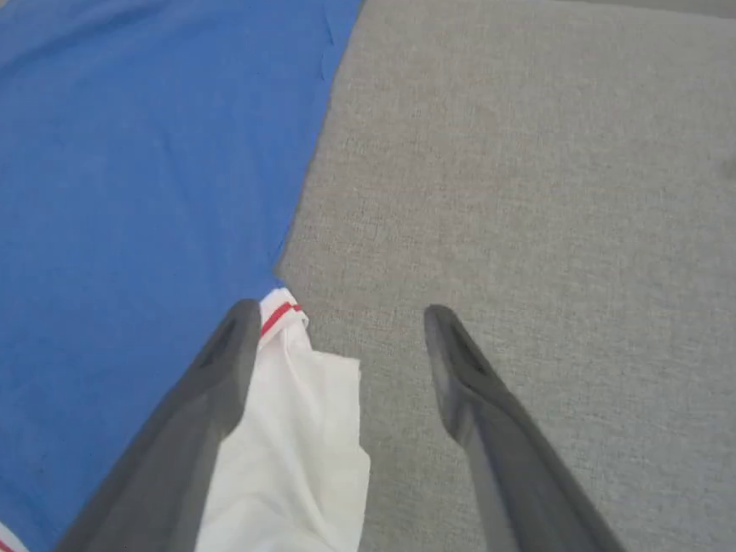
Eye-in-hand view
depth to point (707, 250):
232 mm
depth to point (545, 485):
65 mm
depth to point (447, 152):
257 mm
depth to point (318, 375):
192 mm
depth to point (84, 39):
306 mm
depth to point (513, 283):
225 mm
